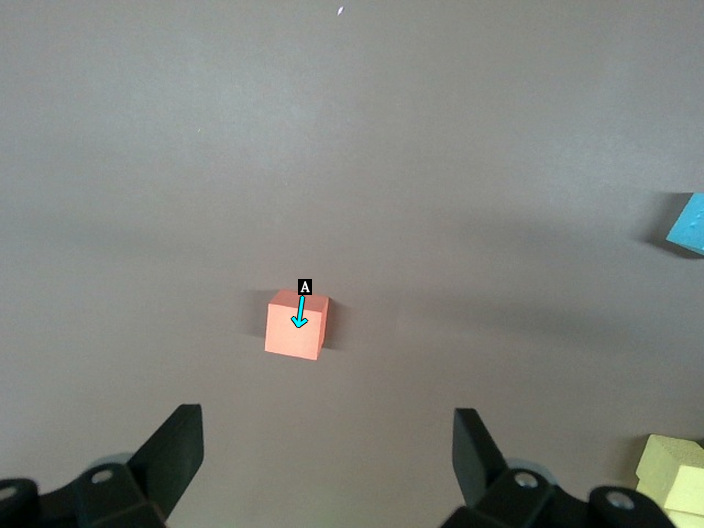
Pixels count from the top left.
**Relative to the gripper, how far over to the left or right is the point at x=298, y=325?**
left by 0.055 metres

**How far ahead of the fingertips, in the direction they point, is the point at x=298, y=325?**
0.322 metres

